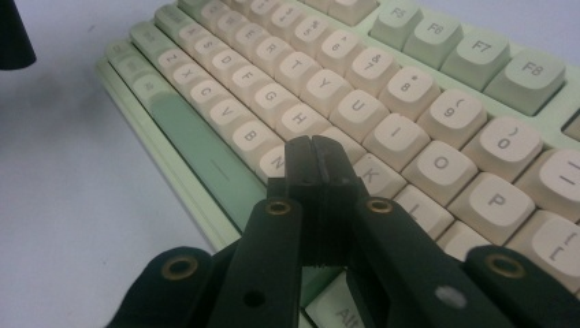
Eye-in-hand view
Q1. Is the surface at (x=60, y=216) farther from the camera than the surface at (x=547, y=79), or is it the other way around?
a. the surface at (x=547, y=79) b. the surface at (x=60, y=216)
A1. b

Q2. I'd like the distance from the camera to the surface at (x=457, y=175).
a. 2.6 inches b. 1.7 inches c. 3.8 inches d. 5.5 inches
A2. c

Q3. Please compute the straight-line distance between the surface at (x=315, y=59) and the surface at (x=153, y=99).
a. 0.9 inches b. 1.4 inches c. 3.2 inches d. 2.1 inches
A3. c

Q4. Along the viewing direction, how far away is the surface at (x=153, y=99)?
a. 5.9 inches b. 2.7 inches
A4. a

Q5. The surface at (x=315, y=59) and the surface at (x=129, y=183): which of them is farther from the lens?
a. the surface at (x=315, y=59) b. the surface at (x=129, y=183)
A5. b

